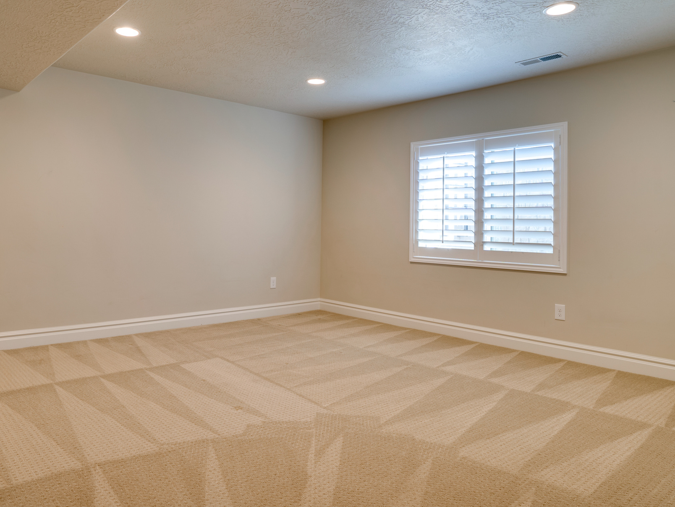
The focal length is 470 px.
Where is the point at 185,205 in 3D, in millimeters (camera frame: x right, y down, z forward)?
(-1513, -472, 4601)

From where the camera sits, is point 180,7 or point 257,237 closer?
point 180,7

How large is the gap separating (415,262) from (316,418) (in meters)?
2.65

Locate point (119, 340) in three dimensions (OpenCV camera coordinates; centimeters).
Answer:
(-191, 76, 404)

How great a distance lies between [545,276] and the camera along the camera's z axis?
404 centimetres

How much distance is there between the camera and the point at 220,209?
192 inches

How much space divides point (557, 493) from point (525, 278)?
2.44 meters

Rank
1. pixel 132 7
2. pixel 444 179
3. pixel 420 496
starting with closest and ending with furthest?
pixel 420 496, pixel 132 7, pixel 444 179

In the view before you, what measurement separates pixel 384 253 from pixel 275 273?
49.6 inches

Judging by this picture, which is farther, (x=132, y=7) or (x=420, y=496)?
(x=132, y=7)

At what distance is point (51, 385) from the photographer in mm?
2872

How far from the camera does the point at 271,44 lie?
10.7 feet

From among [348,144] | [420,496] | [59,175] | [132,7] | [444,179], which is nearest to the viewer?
[420,496]

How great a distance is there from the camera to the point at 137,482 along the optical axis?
1831 mm

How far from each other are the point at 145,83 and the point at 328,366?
2.99m

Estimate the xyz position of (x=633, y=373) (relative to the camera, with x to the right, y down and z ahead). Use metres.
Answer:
(2.15, 0.87, 3.62)

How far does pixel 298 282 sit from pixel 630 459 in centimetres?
390

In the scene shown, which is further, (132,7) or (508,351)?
(508,351)

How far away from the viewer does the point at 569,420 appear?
2.69 m

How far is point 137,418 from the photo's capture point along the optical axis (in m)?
2.45

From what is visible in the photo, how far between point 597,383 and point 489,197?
67.0 inches

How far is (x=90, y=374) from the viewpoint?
3.12 meters

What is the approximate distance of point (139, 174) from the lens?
14.0ft
